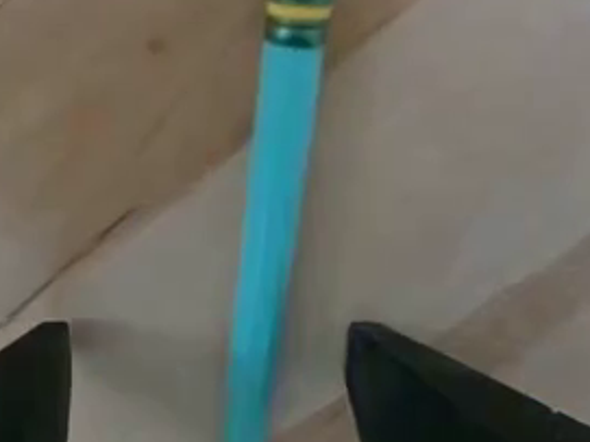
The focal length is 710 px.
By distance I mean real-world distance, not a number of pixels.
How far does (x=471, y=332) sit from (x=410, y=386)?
0.046 m

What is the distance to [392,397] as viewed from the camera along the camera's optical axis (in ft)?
0.308

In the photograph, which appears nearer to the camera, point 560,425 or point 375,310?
point 560,425

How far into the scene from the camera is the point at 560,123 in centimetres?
12.1

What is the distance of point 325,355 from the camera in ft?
0.427

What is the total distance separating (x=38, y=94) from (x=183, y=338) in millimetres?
52

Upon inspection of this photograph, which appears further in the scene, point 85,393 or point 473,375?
point 85,393

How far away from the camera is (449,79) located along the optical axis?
4.56 inches

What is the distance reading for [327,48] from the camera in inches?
4.25

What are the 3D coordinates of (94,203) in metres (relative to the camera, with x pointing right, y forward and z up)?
(-0.033, 0.114, 0.003)

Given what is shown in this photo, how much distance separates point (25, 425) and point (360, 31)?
7.2 cm

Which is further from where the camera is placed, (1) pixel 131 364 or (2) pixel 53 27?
(1) pixel 131 364

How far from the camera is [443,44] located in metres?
0.114

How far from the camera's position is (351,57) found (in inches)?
4.29

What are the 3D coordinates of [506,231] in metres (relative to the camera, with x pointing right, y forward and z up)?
(0.033, 0.125, -0.002)

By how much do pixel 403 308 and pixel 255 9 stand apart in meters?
0.057

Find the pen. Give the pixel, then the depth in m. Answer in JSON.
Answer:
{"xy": [268, 244], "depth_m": 0.111}

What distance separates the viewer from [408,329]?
0.130 meters
